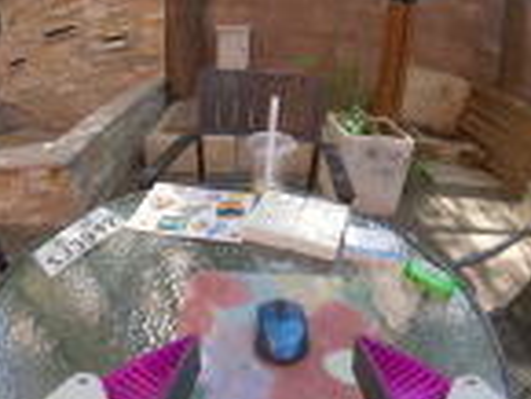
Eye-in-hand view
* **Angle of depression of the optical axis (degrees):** 32
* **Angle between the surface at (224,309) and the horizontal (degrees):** 0
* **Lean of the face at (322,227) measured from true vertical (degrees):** 88
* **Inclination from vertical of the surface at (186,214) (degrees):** 88
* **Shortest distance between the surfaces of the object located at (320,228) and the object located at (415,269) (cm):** 10.6
